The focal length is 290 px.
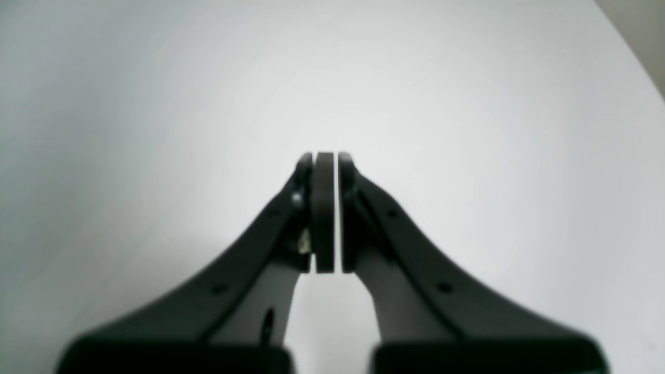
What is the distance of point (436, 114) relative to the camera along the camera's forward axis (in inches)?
12.33

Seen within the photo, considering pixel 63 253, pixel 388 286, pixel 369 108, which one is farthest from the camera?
pixel 369 108

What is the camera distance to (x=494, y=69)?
35.3cm

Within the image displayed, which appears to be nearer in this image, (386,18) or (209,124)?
(209,124)

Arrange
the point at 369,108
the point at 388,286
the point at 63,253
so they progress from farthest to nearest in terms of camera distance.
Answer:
the point at 369,108 → the point at 63,253 → the point at 388,286

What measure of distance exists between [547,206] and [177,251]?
1.063ft

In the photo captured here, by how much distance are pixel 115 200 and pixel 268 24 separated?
0.286 meters

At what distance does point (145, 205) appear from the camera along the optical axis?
0.791 ft

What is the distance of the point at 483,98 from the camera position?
32.8cm

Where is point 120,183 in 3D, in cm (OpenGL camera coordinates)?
(-18.7, 0.3, -24.9)

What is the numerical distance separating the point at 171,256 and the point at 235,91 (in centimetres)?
18.6

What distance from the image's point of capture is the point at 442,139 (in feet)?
0.972

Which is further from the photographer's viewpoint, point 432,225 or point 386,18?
point 386,18

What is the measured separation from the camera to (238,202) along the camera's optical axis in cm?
24.7

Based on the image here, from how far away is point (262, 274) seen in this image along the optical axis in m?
0.064

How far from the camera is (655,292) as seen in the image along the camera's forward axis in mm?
226

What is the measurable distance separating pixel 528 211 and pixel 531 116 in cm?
12.7

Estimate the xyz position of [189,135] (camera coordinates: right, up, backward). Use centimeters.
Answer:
(-14.1, 5.1, -28.0)

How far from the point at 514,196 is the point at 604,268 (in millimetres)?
88

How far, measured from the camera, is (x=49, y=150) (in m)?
0.263

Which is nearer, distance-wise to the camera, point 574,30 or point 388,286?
point 388,286

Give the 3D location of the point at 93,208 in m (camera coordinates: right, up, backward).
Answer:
(-0.201, -0.018, -0.237)

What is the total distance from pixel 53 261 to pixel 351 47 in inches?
14.44
